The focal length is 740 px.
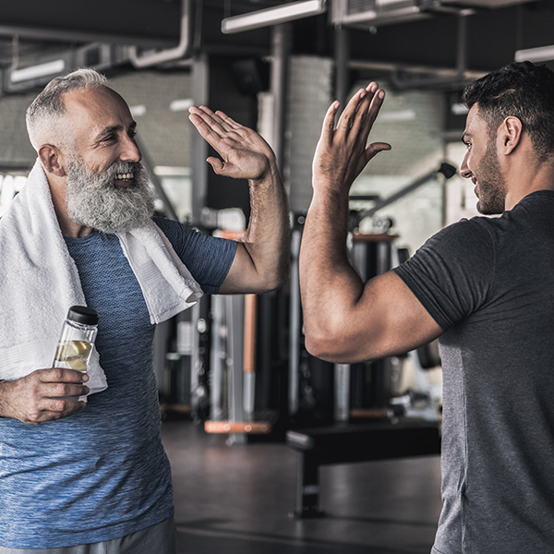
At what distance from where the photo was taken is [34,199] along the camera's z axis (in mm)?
1630

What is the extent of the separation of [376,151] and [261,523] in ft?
9.74

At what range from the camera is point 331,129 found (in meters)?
1.39

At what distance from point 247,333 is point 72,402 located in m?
4.58

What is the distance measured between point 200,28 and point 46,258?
545 cm

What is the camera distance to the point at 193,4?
21.0ft

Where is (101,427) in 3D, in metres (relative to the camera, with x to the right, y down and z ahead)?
(-0.37, 0.32, 1.56)

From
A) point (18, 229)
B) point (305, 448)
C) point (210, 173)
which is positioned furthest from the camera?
point (210, 173)

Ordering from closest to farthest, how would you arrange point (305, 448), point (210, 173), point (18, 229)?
1. point (18, 229)
2. point (305, 448)
3. point (210, 173)

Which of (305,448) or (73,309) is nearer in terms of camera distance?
(73,309)

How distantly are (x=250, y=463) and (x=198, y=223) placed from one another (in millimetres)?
2207

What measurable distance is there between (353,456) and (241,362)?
1.83 m

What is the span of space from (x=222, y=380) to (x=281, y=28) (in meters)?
3.14

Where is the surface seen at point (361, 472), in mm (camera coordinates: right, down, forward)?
(587, 1356, 5141)

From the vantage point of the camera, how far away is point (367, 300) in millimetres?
1261

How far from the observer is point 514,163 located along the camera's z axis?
1.36m

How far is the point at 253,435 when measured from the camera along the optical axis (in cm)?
600

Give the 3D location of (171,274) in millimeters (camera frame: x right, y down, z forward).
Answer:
(-239, -5, 1673)

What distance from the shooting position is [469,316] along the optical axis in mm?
1277

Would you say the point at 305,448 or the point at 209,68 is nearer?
the point at 305,448

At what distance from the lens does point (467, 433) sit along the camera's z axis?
128 cm

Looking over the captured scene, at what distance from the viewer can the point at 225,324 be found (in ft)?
19.9

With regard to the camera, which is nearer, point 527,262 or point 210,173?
point 527,262
